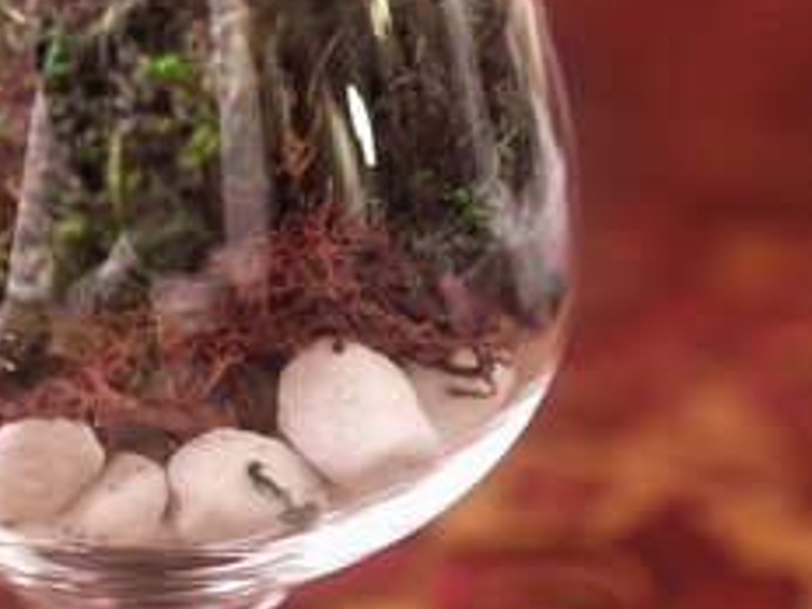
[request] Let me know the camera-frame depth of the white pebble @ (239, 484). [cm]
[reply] 42.1 centimeters.
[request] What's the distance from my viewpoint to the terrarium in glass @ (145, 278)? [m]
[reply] 0.415 meters.
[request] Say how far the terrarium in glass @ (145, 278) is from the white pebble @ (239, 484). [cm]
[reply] 2.4 centimeters.
